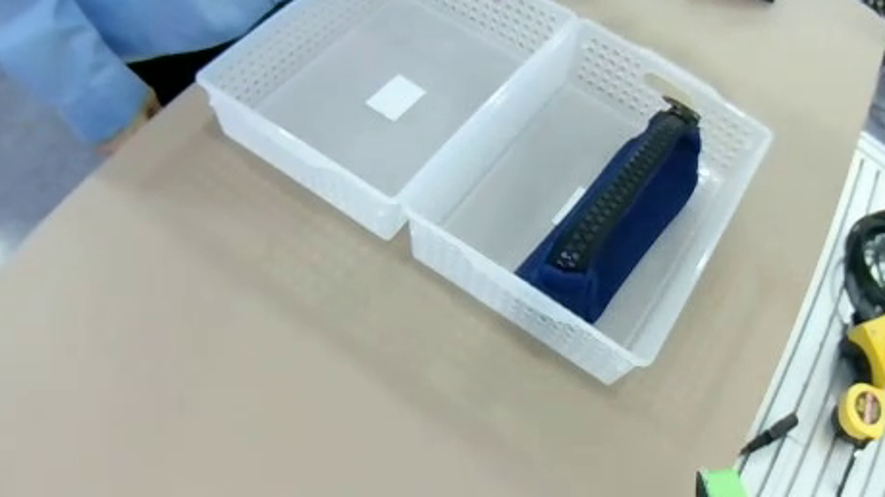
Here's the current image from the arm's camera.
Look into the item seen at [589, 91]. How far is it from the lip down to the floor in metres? 0.073
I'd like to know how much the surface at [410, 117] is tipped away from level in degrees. 0
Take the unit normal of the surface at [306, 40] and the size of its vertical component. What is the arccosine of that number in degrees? 81
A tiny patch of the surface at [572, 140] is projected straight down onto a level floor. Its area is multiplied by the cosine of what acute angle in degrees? 0
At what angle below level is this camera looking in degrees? 59
